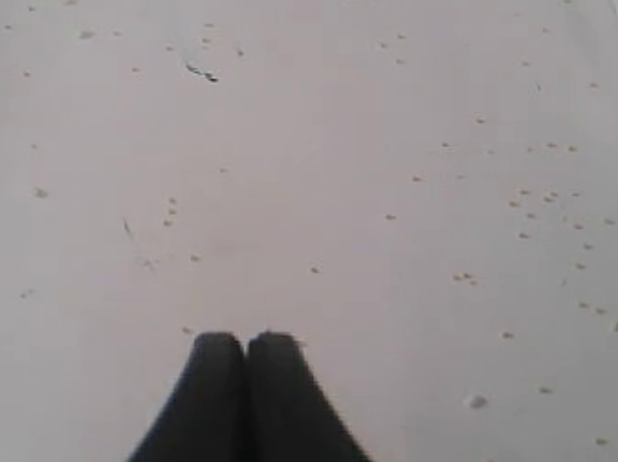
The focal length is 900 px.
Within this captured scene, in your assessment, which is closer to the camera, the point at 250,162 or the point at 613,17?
the point at 250,162

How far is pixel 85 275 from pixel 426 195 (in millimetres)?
108

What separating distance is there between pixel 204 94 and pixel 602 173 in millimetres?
132

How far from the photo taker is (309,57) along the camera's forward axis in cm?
32.2

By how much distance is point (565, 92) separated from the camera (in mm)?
312

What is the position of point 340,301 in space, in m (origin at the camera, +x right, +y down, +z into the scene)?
(0.009, 0.020, 0.263)

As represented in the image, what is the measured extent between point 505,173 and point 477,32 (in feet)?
0.217

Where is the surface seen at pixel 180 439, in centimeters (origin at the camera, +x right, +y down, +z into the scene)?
(-1.3, 2.0, 8.9)

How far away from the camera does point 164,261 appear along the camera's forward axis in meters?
0.270

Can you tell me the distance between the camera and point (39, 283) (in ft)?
0.871

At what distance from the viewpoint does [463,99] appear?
0.310 m

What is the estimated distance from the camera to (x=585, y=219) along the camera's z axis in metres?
0.281

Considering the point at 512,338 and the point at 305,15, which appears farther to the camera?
the point at 305,15

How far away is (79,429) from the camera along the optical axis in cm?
23.9

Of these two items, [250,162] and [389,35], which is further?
[389,35]

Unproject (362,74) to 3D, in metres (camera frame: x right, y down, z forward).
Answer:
(0.019, -0.055, 0.317)

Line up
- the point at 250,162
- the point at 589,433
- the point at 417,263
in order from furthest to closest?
the point at 250,162
the point at 417,263
the point at 589,433

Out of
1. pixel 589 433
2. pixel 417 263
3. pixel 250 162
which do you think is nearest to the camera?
pixel 589 433

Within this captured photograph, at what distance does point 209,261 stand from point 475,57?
0.409 feet

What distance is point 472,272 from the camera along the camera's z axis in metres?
0.269

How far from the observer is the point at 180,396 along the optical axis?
0.098 meters

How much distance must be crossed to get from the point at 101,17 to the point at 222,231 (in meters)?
0.113

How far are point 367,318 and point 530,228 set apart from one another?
2.33 inches
